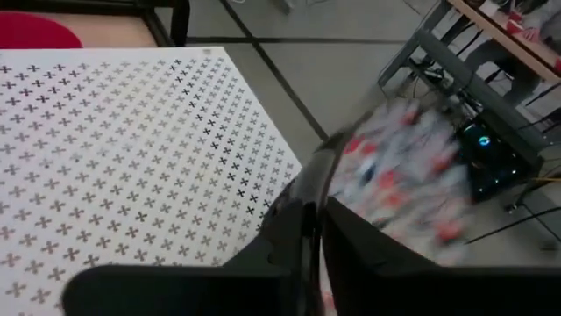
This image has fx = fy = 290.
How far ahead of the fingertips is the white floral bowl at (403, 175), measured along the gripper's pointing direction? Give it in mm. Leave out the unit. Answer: 55
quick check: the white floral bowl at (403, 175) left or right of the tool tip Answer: right
